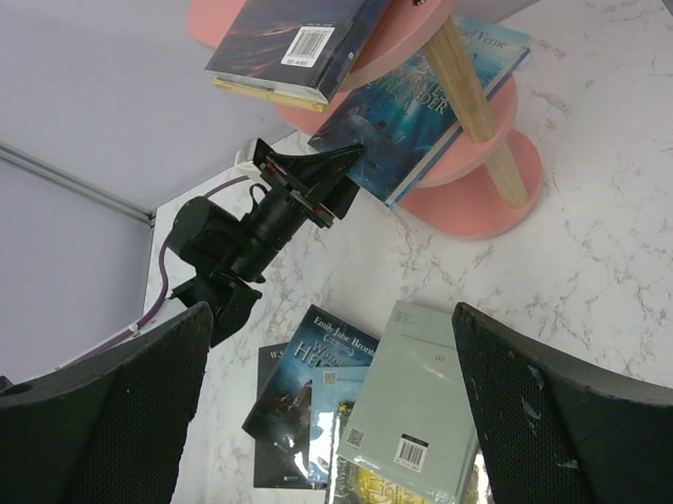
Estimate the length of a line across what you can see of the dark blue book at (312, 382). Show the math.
True size ≈ 20.6 cm
Endpoints: (275, 447), (346, 323)
Size in the image = √((346 - 275)² + (447 - 323)²) = 143 px
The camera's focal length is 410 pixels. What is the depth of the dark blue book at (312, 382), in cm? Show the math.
Distance from the camera = focal length × true size / size in the image = 410 × 20.6 / 143 = 59.1 cm
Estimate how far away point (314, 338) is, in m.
0.630
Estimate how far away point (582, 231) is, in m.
0.515
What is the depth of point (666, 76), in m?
0.523
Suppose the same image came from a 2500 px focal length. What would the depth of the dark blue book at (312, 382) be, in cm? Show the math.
Distance from the camera = focal length × true size / size in the image = 2500 × 20.6 / 143 = 360.1 cm
